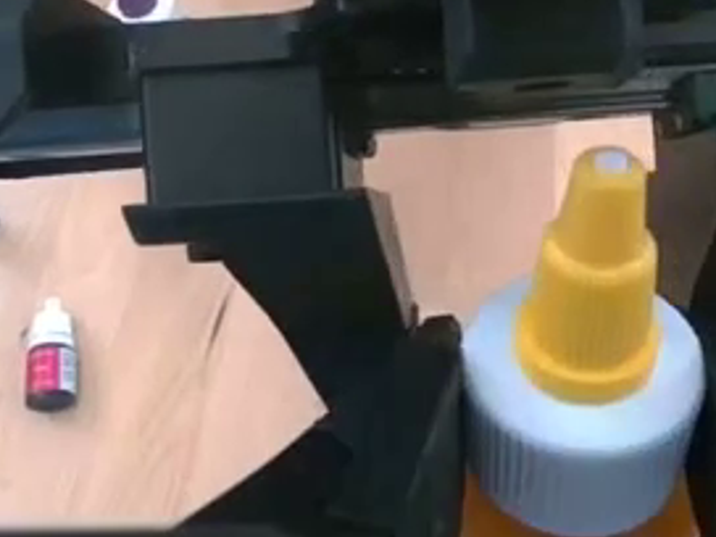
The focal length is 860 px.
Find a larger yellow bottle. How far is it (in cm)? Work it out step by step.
Position in the image: (580, 351)
Edge pixels: (470, 424), (691, 429)
Size in pixels = √((691 - 470)² + (429 - 424)²) = 221 px
Actual size ≈ 2.3 cm
Distance from the camera = focal length · actual size / size in pixels = 860 · 2.3 / 221 = 9.0 cm
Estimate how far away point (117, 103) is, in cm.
11.2
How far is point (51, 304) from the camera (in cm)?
37.0
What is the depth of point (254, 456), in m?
0.342
